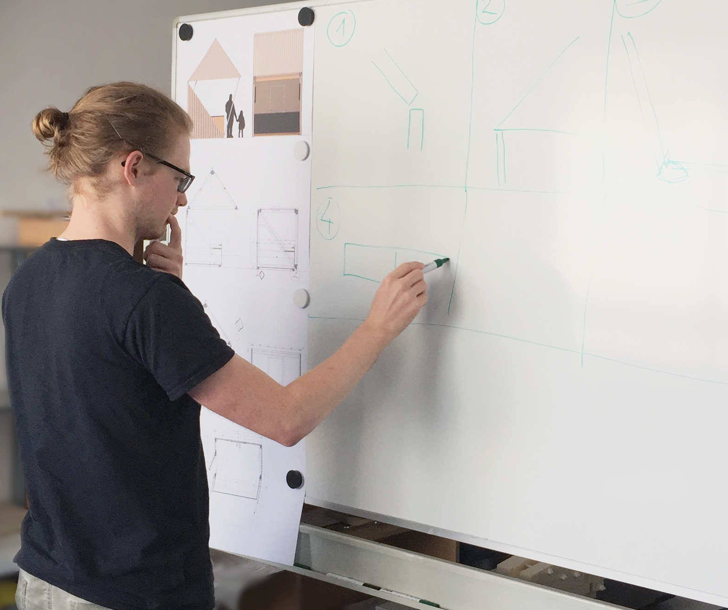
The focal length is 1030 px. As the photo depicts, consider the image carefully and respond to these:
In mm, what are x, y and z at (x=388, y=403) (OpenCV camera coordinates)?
(38, 149, 1557)

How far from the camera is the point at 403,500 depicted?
5.07 feet

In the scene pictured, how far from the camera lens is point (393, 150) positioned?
1540mm

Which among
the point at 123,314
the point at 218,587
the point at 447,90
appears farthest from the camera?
the point at 218,587

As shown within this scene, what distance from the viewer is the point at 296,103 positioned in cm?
169

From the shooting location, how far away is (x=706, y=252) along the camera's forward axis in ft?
3.95

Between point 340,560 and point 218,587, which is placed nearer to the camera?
point 340,560

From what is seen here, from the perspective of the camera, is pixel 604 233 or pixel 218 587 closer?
pixel 604 233

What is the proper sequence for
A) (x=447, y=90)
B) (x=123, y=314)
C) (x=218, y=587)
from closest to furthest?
(x=123, y=314) → (x=447, y=90) → (x=218, y=587)

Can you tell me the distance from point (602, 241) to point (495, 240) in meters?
0.17

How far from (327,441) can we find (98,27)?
6.92ft

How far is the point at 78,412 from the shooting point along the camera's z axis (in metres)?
1.28

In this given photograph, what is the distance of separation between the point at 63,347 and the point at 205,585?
38 centimetres

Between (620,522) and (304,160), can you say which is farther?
(304,160)

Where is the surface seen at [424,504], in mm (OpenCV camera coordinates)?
(89, 296, 1517)

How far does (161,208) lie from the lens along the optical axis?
4.63 ft

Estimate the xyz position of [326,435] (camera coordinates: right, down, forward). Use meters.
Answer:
(-0.06, 0.21, 1.65)

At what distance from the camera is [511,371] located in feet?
4.57

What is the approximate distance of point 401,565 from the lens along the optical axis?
1.52 m

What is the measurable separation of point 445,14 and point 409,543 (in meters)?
0.81

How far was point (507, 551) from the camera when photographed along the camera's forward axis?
1.42 meters

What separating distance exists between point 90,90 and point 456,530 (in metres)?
0.79

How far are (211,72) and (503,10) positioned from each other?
649mm
